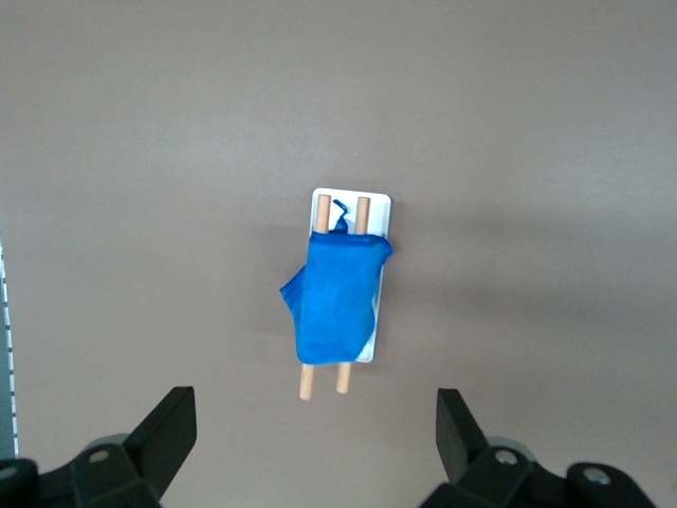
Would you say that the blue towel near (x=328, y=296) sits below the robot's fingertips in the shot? No.
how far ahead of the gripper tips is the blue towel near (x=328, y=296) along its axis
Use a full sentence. To be level with the blue towel near (x=328, y=296), the gripper must still advance 293 mm.
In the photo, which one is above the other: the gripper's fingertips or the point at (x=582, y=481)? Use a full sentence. In the photo, the gripper's fingertips are above the point at (x=582, y=481).
